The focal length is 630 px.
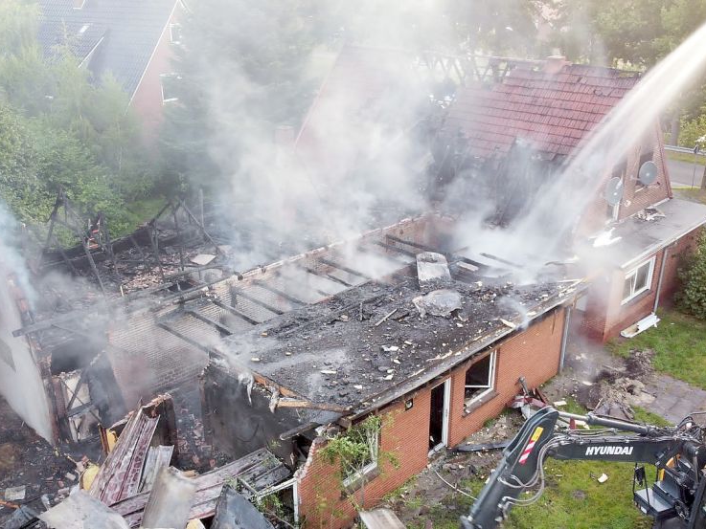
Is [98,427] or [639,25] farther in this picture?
[639,25]

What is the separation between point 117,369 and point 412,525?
263 inches

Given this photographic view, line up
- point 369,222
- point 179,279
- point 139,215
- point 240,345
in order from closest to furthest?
1. point 240,345
2. point 179,279
3. point 369,222
4. point 139,215

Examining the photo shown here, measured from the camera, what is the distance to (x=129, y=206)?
25014mm

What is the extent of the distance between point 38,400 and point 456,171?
38.4 ft

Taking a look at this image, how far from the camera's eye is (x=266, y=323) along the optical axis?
1181cm

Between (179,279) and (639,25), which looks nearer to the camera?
(179,279)

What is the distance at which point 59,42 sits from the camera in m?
31.3

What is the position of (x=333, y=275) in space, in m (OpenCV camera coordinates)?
(-0.45, 0.25, 14.93)

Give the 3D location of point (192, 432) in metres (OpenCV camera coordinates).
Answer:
(-3.21, 3.36, 12.55)

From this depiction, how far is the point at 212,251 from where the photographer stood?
16.0m

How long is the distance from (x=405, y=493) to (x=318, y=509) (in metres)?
1.95

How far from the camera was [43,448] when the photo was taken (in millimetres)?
12736

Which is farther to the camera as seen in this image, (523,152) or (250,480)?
(523,152)

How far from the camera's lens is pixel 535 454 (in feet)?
25.3

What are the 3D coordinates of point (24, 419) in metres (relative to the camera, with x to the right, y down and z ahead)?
(-7.20, 3.40, 13.82)

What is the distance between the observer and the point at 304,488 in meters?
8.93

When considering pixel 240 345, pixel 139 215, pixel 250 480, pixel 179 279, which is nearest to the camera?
pixel 250 480

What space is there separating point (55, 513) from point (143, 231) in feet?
35.5

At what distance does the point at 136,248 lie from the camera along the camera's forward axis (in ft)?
54.4

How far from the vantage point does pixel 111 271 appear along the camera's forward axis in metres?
15.1

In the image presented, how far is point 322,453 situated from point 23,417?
27.8ft

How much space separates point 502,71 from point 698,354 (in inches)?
362
